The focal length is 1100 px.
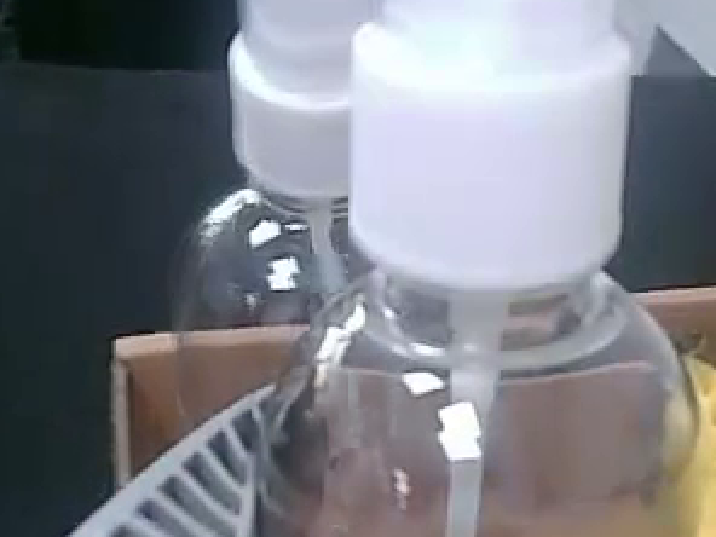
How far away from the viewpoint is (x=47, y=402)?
276 mm

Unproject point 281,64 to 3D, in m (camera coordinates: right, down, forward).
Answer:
(-0.009, -0.024, 0.131)

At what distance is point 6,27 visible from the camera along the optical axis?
180.0 cm

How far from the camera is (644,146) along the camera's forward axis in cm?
41.3

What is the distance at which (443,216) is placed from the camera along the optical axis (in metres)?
0.085

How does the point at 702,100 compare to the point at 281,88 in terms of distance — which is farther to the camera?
the point at 702,100

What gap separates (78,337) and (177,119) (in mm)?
122

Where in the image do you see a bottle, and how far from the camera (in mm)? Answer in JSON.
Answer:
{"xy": [504, 530], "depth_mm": 91}

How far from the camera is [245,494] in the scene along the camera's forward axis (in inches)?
4.12

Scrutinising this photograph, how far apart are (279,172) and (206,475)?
0.160ft

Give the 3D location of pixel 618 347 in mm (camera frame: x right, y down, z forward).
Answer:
(23, 7, 96)

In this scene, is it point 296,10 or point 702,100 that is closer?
point 296,10

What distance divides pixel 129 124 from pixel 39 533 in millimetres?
181

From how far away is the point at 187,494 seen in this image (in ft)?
0.343

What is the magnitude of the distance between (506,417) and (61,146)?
309mm

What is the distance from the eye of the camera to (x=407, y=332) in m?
0.095

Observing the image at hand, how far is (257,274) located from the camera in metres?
0.156

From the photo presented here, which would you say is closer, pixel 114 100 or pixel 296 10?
pixel 296 10
